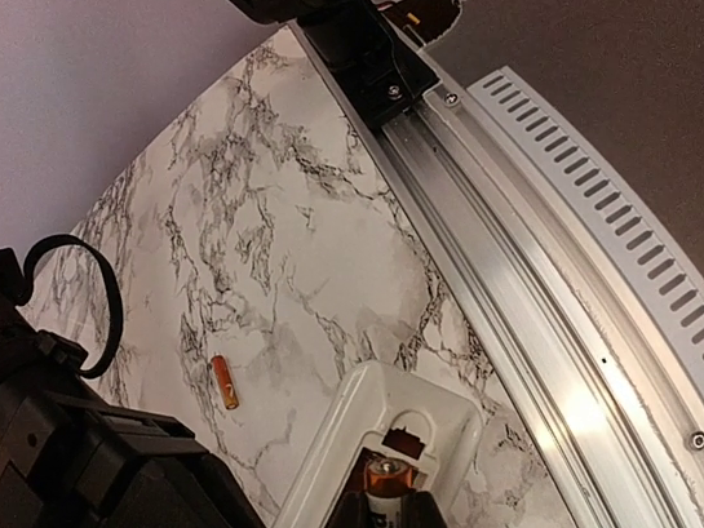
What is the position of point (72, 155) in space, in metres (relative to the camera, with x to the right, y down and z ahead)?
(-0.408, -0.160, 0.538)

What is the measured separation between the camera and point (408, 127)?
320 mm

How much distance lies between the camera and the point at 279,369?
11.71 inches

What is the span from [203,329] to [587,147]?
32.1cm

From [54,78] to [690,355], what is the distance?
691 millimetres

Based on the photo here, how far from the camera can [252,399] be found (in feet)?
0.983

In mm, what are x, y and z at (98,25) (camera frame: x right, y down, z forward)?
(-316, -296, 425)

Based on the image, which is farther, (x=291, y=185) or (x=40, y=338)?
(x=291, y=185)

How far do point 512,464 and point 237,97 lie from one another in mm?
450

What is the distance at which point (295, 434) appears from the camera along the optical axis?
272 mm

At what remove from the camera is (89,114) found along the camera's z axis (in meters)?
0.504

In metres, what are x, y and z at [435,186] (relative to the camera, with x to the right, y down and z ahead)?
(0.056, -0.053, 0.288)

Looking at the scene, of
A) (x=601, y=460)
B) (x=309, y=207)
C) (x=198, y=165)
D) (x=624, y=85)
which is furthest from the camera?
(x=198, y=165)

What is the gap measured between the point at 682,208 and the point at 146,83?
59.4 centimetres

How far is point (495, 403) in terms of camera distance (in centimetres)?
21.9

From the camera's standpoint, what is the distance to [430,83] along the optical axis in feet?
1.046

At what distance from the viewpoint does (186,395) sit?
33.5 cm

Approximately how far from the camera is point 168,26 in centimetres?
46.4

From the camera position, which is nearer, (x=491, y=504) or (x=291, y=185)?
(x=491, y=504)

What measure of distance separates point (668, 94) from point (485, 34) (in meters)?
0.158

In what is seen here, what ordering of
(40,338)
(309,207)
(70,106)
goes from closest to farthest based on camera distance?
(40,338) < (309,207) < (70,106)

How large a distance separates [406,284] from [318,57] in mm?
277

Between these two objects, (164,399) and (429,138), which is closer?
(429,138)
